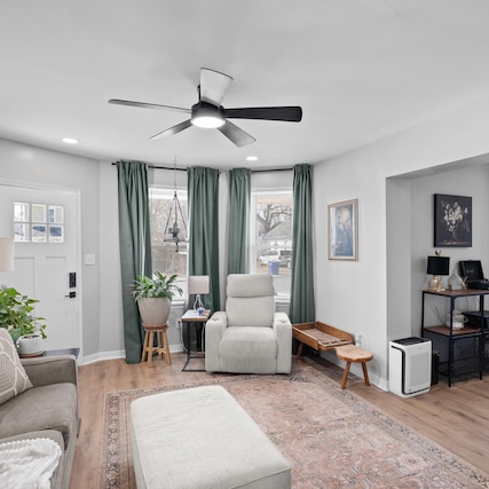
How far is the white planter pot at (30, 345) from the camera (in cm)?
287.9
